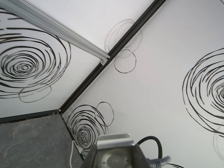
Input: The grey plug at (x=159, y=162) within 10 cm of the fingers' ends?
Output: Yes
